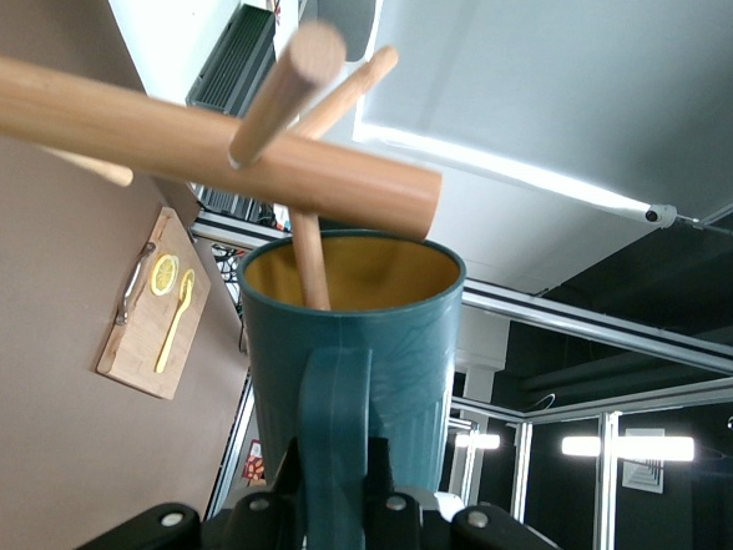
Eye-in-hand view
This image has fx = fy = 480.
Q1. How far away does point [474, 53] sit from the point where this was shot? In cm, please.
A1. Close to 254.7cm.

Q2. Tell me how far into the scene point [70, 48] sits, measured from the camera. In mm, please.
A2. The camera is 405mm from point [70, 48].

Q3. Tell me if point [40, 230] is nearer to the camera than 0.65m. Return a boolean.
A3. true

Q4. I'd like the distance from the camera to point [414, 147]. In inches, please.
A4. Looks like 130.0in.

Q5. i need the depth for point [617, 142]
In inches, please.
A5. Somewhere near 111.6in.

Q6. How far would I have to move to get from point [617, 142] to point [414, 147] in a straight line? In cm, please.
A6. I'd say 124.9cm.

